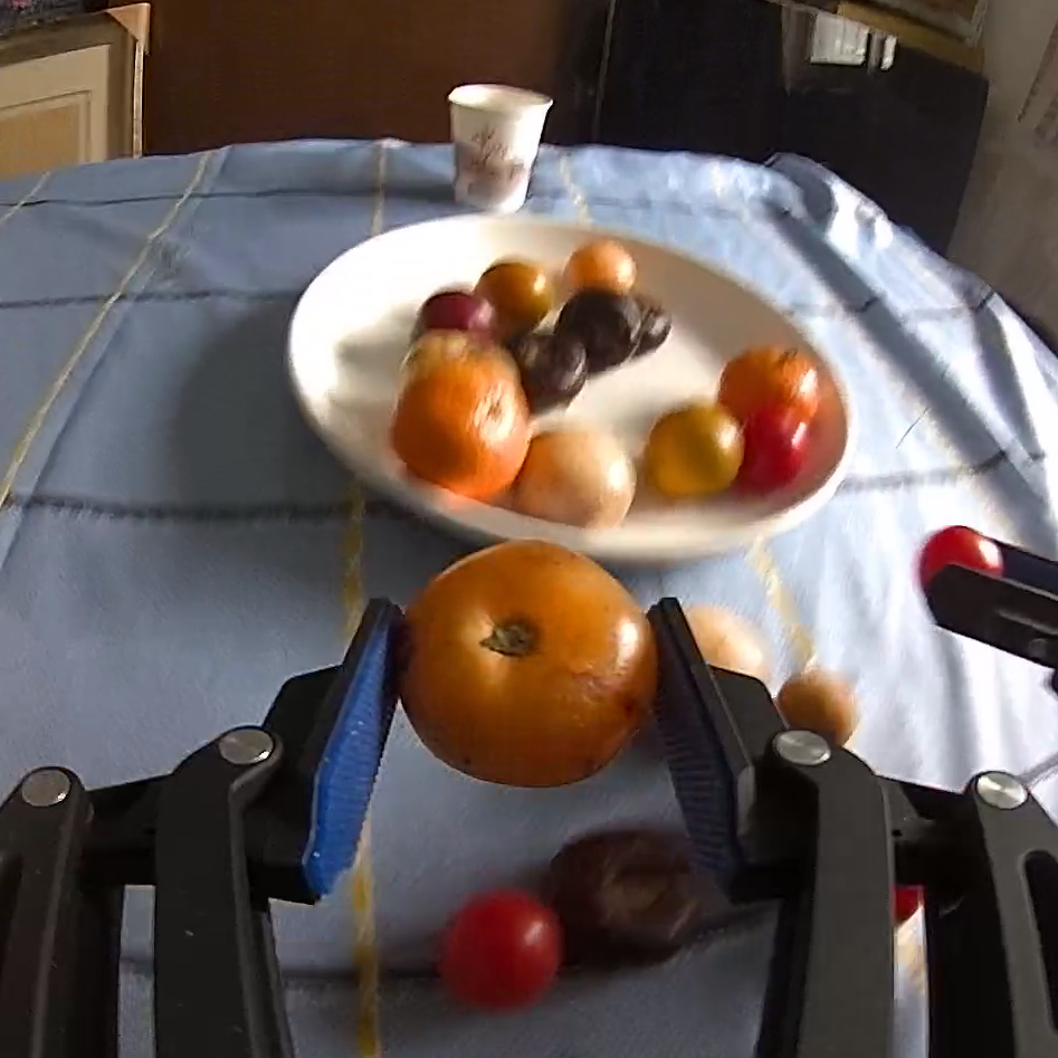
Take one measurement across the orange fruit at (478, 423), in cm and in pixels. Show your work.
Physical size ≈ 4.5 cm
Edges: (402, 392), (527, 444)
Size in the image = √((527 - 402)² + (444 - 392)²) = 135 px
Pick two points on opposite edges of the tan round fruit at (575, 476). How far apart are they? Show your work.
Physical size ≈ 4.1 cm
Edges: (521, 467), (635, 486)
Size in the image = √((635 - 521)² + (486 - 467)²) = 116 px
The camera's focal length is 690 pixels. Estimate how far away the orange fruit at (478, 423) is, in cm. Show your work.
Distance = focal length × physical size / size in the image = 690 × 4.5 / 135 = 23.0 cm
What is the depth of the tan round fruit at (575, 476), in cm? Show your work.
Distance = focal length × physical size / size in the image = 690 × 4.1 / 116 = 24.4 cm
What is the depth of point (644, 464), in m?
0.285
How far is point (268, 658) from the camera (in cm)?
20.4
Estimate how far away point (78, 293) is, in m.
0.348
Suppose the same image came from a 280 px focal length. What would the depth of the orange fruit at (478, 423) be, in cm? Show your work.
Distance = focal length × physical size / size in the image = 280 × 4.5 / 135 = 9.3 cm
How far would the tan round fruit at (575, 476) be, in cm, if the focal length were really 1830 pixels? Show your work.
Distance = focal length × physical size / size in the image = 1830 × 4.1 / 116 = 64.7 cm
